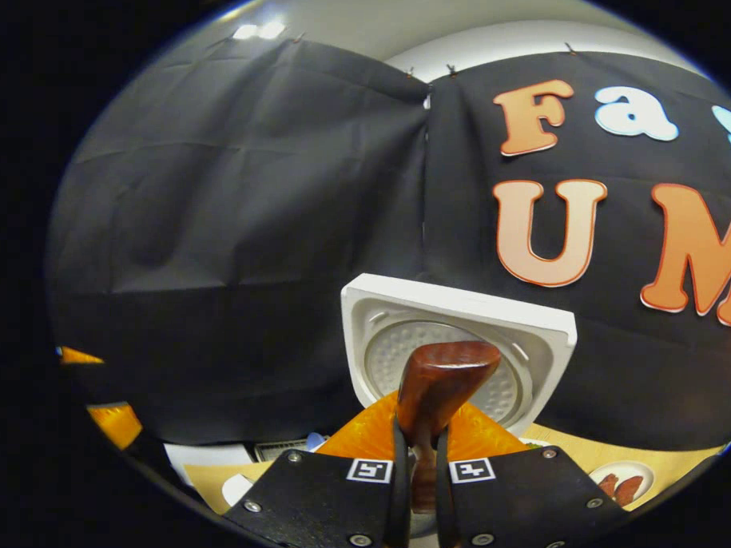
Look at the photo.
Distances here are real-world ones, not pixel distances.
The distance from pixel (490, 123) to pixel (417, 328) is 0.74 meters.
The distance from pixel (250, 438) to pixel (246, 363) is 0.32 meters.
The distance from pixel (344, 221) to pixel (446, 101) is 0.65 meters.
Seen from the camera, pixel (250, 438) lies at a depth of 0.64 meters.
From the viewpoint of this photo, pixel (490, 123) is 0.58 meters away.
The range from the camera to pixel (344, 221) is 0.88 meters.
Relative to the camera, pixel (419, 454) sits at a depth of 0.09 meters.
